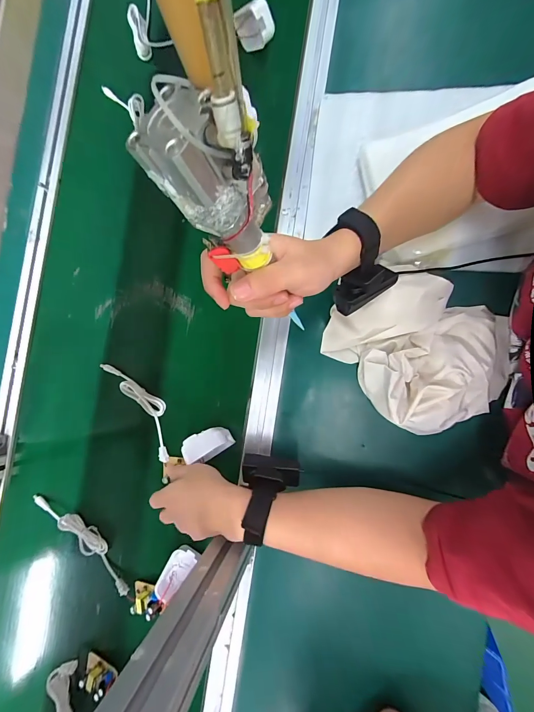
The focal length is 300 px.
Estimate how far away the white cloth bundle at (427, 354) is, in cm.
37.3
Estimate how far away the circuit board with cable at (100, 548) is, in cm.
46.6
